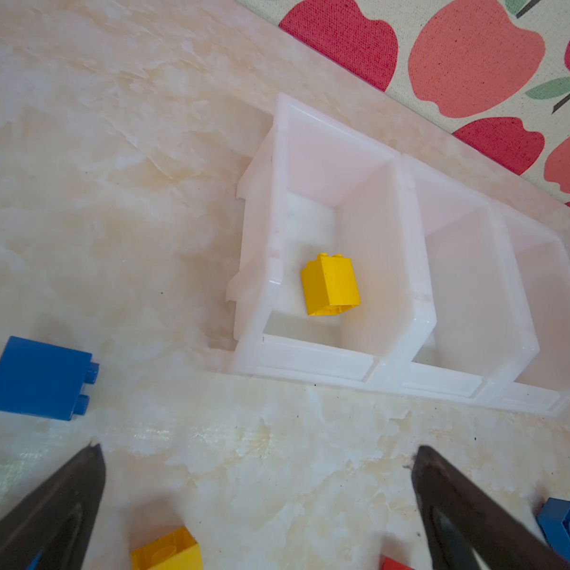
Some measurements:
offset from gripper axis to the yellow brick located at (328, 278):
6.0 cm right / 2.6 cm down
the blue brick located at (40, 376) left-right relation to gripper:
left
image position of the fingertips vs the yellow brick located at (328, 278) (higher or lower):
lower
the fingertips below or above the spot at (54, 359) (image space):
below
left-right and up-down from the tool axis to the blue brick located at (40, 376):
10.6 cm left / 2.3 cm down
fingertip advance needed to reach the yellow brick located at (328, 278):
16.7 cm
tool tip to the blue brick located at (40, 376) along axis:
6.0 cm
